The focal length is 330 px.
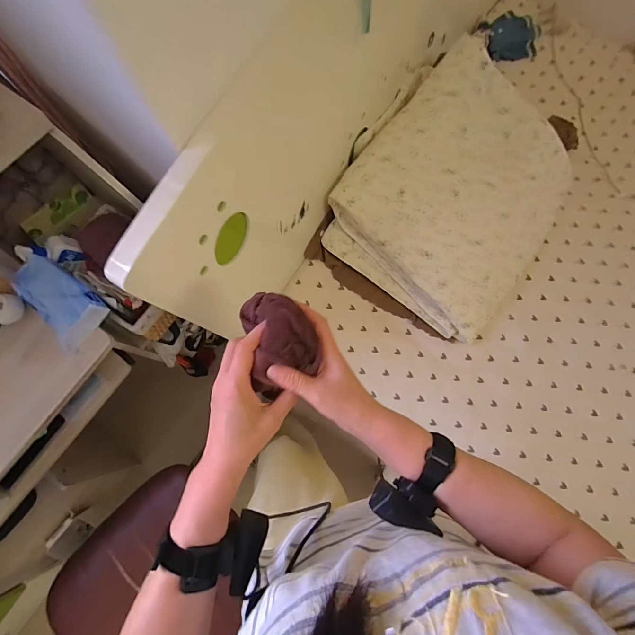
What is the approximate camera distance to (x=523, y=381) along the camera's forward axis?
0.877m

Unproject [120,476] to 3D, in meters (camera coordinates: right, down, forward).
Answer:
(-0.662, 0.535, 1.127)

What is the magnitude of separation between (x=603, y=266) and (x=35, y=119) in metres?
1.420

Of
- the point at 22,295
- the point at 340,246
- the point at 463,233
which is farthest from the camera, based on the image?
the point at 340,246

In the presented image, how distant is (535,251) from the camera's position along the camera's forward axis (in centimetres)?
95.9

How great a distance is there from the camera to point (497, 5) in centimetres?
132.2

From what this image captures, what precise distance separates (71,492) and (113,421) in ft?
0.727

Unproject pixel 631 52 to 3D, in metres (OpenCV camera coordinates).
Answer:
(1.265, -1.067, 1.347)

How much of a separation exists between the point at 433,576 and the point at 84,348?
705mm

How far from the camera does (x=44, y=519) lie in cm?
95.5

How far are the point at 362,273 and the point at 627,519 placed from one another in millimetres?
873

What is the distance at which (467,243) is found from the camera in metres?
0.825

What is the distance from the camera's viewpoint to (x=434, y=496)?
0.330 meters

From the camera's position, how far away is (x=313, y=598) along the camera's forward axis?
216 millimetres

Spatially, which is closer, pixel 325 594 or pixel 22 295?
pixel 325 594

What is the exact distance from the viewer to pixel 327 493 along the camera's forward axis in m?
0.607

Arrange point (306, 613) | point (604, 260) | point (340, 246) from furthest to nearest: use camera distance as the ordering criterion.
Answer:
1. point (604, 260)
2. point (340, 246)
3. point (306, 613)

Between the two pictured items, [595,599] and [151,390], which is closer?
[595,599]

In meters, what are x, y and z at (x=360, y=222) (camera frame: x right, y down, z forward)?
(0.105, -0.232, 0.815)

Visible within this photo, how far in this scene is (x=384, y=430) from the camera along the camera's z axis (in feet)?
1.060

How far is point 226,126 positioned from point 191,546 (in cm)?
53.0

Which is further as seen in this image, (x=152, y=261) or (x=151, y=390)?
(x=151, y=390)

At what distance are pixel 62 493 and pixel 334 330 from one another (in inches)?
36.75
